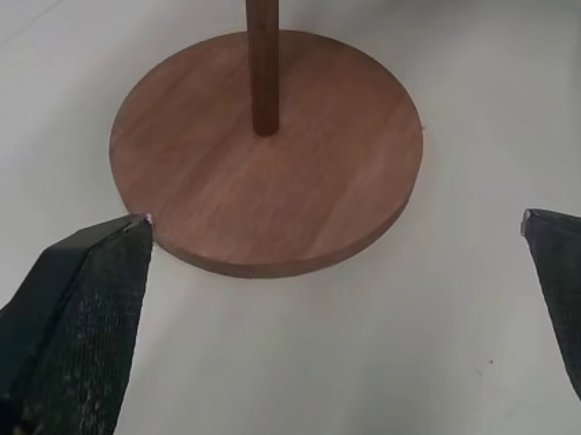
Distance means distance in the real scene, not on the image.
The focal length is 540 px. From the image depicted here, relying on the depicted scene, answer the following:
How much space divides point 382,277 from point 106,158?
5.18 inches

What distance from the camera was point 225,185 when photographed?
22.5 centimetres

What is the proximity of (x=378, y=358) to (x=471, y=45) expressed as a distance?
0.602 feet

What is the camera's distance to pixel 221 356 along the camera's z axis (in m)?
0.195

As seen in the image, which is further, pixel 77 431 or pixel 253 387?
pixel 253 387

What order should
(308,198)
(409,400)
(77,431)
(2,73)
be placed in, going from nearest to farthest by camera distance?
(77,431) < (409,400) < (308,198) < (2,73)

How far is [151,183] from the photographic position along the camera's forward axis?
226 mm

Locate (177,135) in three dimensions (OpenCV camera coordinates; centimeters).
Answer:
(-5.0, -3.7, 24.0)

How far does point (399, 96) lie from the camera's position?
0.829 ft

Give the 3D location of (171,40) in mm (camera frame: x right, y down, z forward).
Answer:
(-65, -96, 289)

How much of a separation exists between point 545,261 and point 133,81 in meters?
0.228

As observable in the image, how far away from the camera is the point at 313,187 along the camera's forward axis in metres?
0.225

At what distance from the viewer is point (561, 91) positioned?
26.8 cm

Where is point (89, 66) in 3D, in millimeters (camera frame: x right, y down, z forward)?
(-104, -78, 275)

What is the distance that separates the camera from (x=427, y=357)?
194 millimetres

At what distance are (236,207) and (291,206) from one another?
0.022m

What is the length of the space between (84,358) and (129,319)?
0.018 meters

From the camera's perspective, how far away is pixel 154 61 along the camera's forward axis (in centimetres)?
27.9

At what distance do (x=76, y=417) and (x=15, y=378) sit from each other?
0.014 m

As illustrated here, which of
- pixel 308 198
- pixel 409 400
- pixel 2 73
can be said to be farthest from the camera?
pixel 2 73

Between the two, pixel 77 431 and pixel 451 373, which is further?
pixel 451 373

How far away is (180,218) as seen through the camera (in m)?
0.217

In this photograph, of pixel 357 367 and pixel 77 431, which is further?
pixel 357 367
